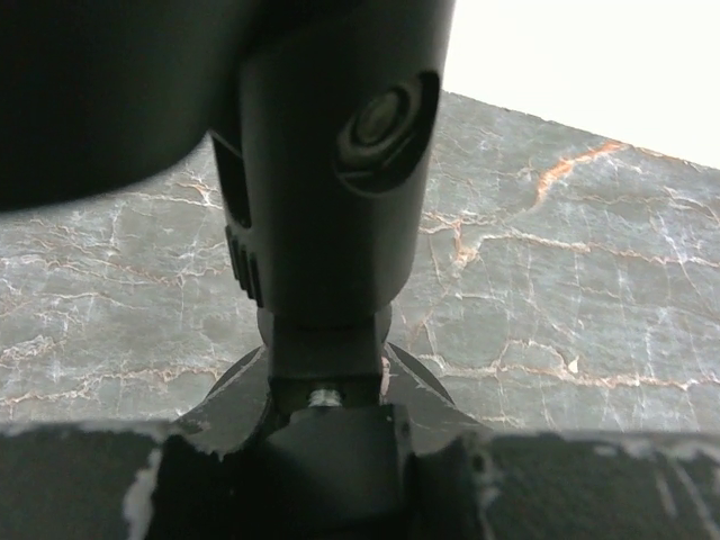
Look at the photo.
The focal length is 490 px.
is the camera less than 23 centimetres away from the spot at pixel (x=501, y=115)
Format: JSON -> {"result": false}
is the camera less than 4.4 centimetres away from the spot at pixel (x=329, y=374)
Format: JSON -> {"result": false}
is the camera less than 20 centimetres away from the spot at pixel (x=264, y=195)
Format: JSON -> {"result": true}
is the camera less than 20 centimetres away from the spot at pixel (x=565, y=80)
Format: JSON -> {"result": false}
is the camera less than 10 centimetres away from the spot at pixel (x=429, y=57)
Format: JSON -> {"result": true}
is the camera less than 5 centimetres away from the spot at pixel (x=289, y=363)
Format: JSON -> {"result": false}
